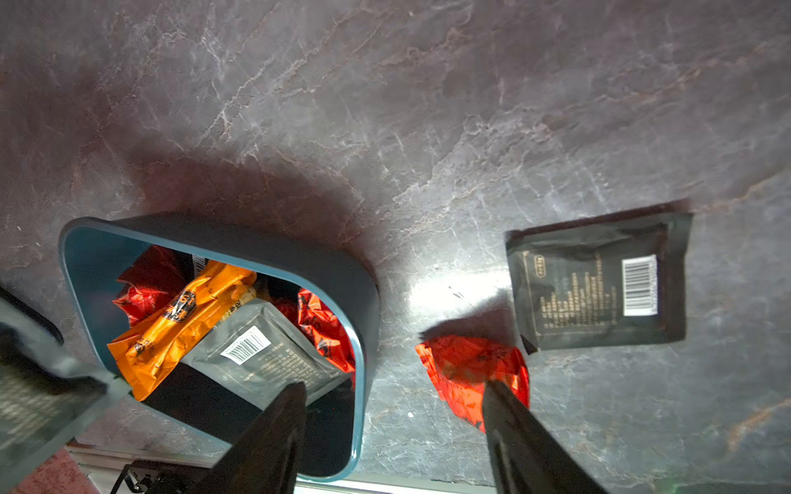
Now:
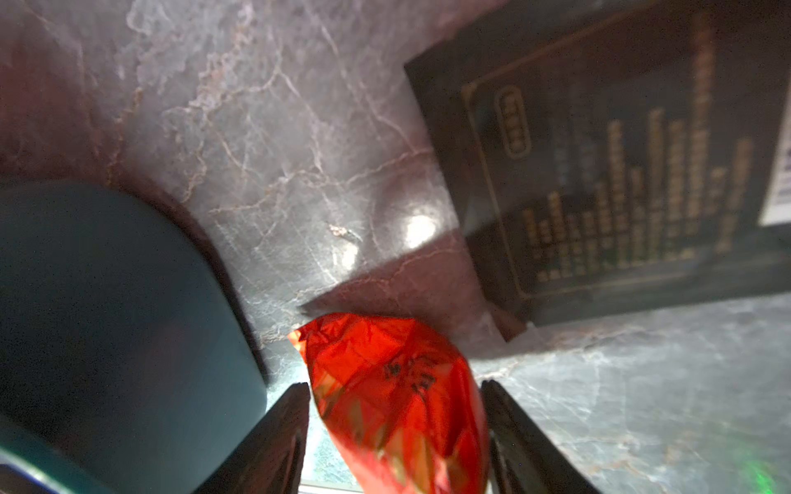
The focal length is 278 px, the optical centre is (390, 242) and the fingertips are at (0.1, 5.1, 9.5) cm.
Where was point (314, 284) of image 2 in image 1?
[430, 316]
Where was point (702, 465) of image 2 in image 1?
[623, 447]
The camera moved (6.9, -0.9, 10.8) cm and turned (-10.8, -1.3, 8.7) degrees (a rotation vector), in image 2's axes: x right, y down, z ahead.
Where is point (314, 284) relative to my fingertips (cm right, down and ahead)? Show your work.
Same point in image 1: (430, 316)
Lens distortion: small
Corrected for the turn = (430, 316) rotated by (10.8, 1.3, -8.7) degrees = (442, 255)
Parallax in x = 442 − 314 = 128 px
Pixels from centre = 442 − 390 = 52 px
Depth = (focal length × move right − pixels from centre × move ahead) ÷ parallax = (278 × 6.9 − 52 × 10.8) ÷ 128 = (1918.2 − 561.6) ÷ 128 = 1356.6 ÷ 128 = 10.6 cm
Right of the camera = (x − centre x) × depth ÷ focal length = (314 − 390) × 10.6 ÷ 278 = -2.9 cm
Down from the camera = (y − centre y) × depth ÷ focal length = (284 − 242) × 10.6 ÷ 278 = 1.6 cm
From the fingertips = (right, down, depth) − fingertips = (-2.9, 1.6, 10.6) − (0.1, 5.1, 9.5) = (-3.0, -3.5, 1.1) cm
Is that point where the fingertips would close? no
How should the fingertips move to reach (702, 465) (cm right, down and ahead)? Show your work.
Same point in image 1: (623, 447)
Lens distortion: small
Corrected for the turn = (623, 447) rotated by (10.8, 1.3, -8.7) degrees = (633, 345)
Parallax in y = 345 − 465 = -120 px
Pixels from centre = 345 − 242 = 103 px
Depth = (focal length × move down − pixels from centre × move ahead) ÷ parallax = (278 × (-0.9) − 103 × 10.8) ÷ (-120) = (-250.2 − 1112.4) ÷ (-120) = -1362.6 ÷ (-120) = 11.4 cm
Right of the camera ≈ 12.8 cm
Down from the camera ≈ 8.6 cm
From the fingertips = (right, down, depth) − fingertips = (12.8, 8.6, 11.4) − (0.1, 5.1, 9.5) = (12.7, 3.5, 1.9) cm
Is that point where the fingertips would close? no
